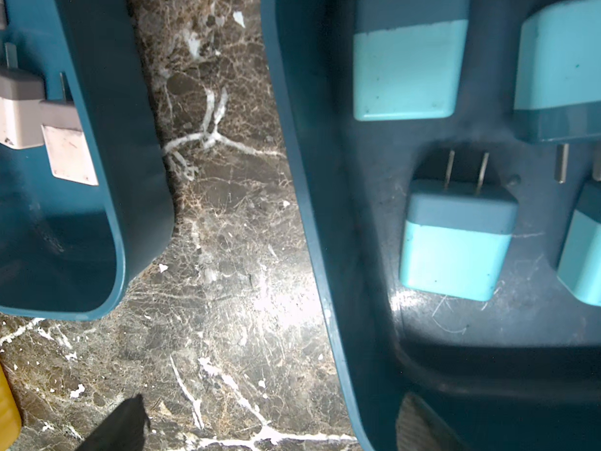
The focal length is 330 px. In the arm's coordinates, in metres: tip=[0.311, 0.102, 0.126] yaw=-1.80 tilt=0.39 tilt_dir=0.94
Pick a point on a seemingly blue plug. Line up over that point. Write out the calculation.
Seemingly blue plug: pixel (460, 217)
Where the gripper would land: (335, 256)
Gap right in the image: about 0.056 m
Gap up in the image: about 0.037 m
Image right, in the arm's axes = (cos(yaw), sin(yaw)) = (cos(-1.80), sin(-1.80)) = (-0.227, -0.974)
Image up, in the arm's axes = (-sin(yaw), cos(yaw)) = (0.974, -0.227)
Move = gap right * image right + gap up * image up = 0.056 * (-0.227, -0.974) + 0.037 * (0.974, -0.227) = (0.023, -0.063) m
Goal = tip + move = (0.311, 0.102) + (0.023, -0.063) = (0.334, 0.039) m
Length of the move = sqrt(0.023^2 + (-0.063)^2) = 0.067 m
Lined up to begin with (within 0.02 m)? 0.067 >= 0.02, so no
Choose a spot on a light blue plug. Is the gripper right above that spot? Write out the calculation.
Light blue plug: pixel (411, 20)
Where the gripper would land: (335, 256)
Gap right in the image: about 0.026 m
Gap up in the image: about 0.109 m
Image right, in the arm's axes = (cos(yaw), sin(yaw)) = (cos(-1.80), sin(-1.80)) = (-0.227, -0.974)
Image up, in the arm's axes = (-sin(yaw), cos(yaw)) = (0.974, -0.227)
Move = gap right * image right + gap up * image up = 0.026 * (-0.227, -0.974) + 0.109 * (0.974, -0.227) = (0.100, -0.050) m
Goal = tip + move = (0.311, 0.102) + (0.100, -0.050) = (0.411, 0.052) m
Length of the move = sqrt(0.100^2 + (-0.050)^2) = 0.112 m
Lined up (within 0.02 m)? 0.112 >= 0.02, so no
